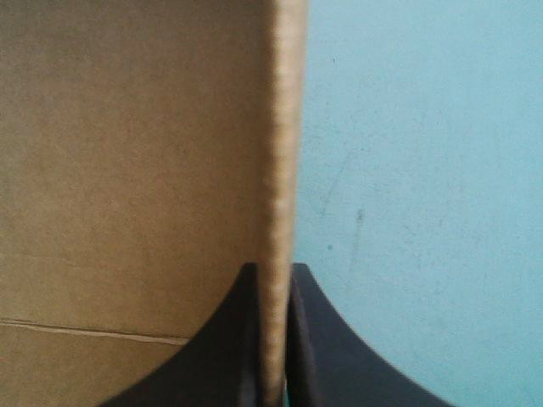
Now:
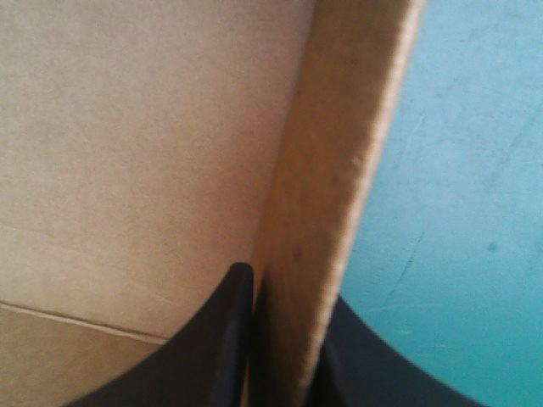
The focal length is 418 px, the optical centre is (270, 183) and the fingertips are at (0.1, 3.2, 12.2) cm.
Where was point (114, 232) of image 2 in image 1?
[125, 246]
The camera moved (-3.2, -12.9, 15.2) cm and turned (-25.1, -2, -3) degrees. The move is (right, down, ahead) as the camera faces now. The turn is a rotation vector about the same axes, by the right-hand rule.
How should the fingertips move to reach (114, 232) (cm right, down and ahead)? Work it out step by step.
Same point in image 1: (125, 246)
Lens distortion: small
With the camera's turn undone = (125, 246) rotated by (25.1, 2, 3) degrees = (138, 52)
Disparity in y = 52 - 232 = -180 px
Pixels from centre = 52 - 183 = -131 px
Depth = (focal length × move down - pixels from centre × move ahead) / disparity = (418 × (-12.9) - (-131) × 15.2) / (-180) = (-5392.2 - (-1991.2)) / (-180) = -3401 / (-180) = 18.9 cm
Right of the camera = (x - centre x) × depth / focal length = (114 - 270) × 18.9 / 418 = -7.1 cm
Down from the camera = (y - centre y) × depth / focal length = (232 - 183) × 18.9 / 418 = 2.2 cm
From the fingertips = (right, down, depth) - fingertips = (-7.1, 2.2, 18.9) - (0.1, 3.2, 12.2) = (-7.2, -1.0, 6.7) cm
Between the fingers? no
